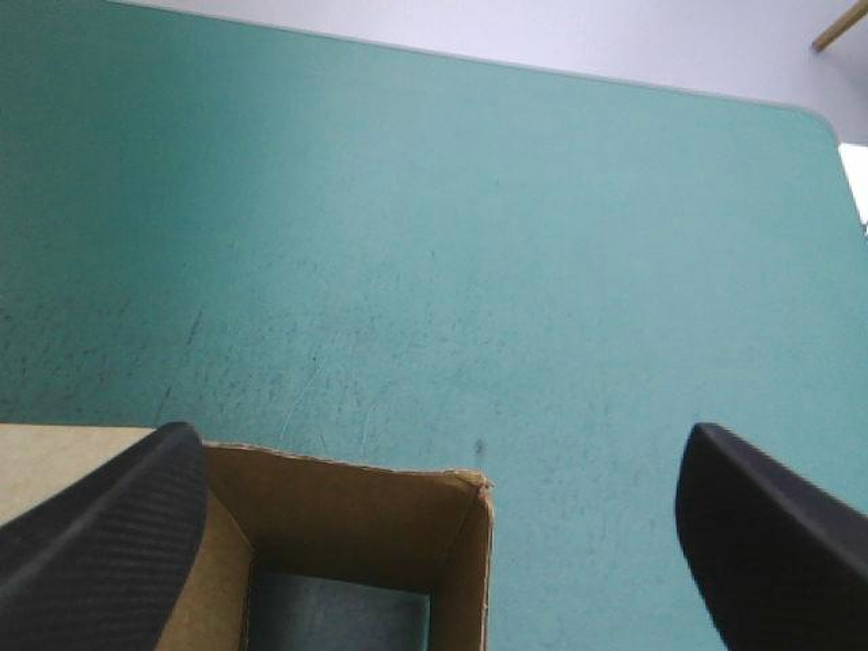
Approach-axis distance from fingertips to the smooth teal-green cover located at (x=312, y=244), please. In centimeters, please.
Approximately 35.2 centimeters
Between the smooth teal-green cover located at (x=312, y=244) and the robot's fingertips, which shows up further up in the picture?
The smooth teal-green cover located at (x=312, y=244)
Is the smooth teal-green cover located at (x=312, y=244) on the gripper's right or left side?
Left
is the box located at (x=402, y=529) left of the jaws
Yes
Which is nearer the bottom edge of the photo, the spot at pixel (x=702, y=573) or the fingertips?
The spot at pixel (x=702, y=573)
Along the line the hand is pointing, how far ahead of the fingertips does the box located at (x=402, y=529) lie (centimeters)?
Approximately 13.3 centimeters
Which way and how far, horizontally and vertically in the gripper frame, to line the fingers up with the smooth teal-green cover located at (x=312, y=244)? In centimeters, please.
8.8 centimeters left / 6.2 centimeters down
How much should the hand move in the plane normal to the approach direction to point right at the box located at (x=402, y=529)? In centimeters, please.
1.5 centimeters left / 12.5 centimeters down
